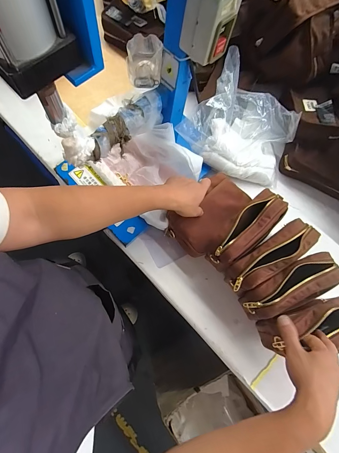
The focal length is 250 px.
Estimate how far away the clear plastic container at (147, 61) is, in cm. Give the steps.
Endpoints: (152, 34), (148, 90)
Actual span ≈ 9.8 cm
Apparent span = √((152 − 148)² + (90 − 34)²) = 56 px
Distance = focal length × actual span / apparent span = 250 × 9.8 / 56 = 43.8 cm
